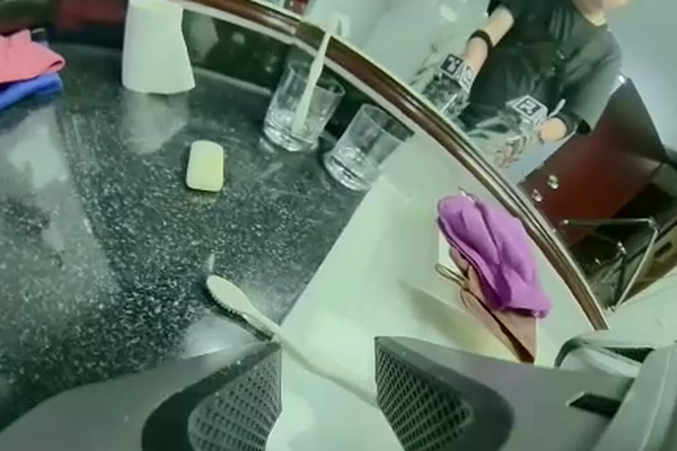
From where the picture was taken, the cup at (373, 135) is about 262 millimeters away.
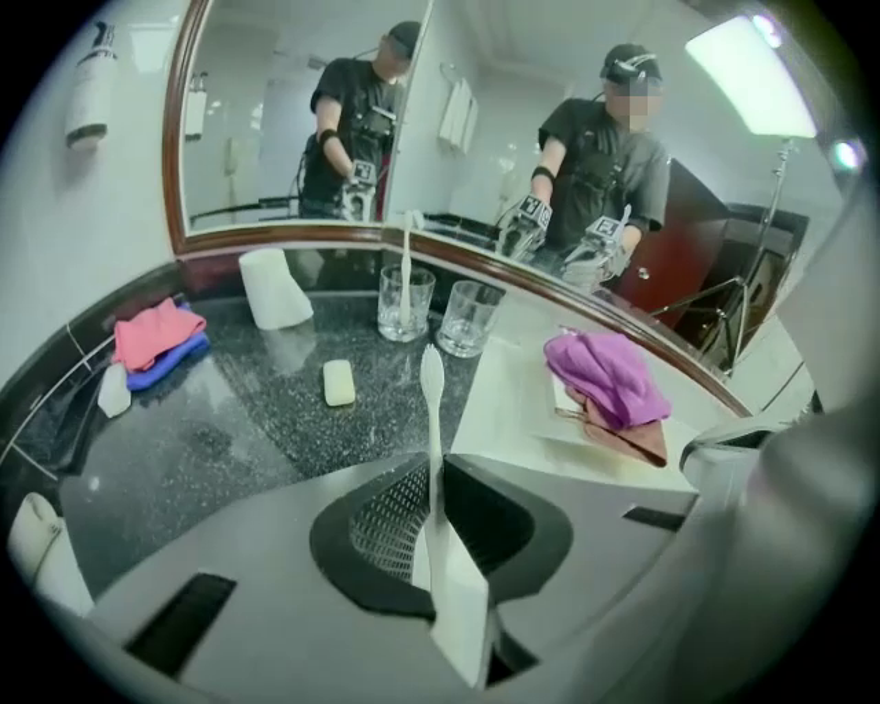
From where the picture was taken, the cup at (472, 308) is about 266 millimeters away.
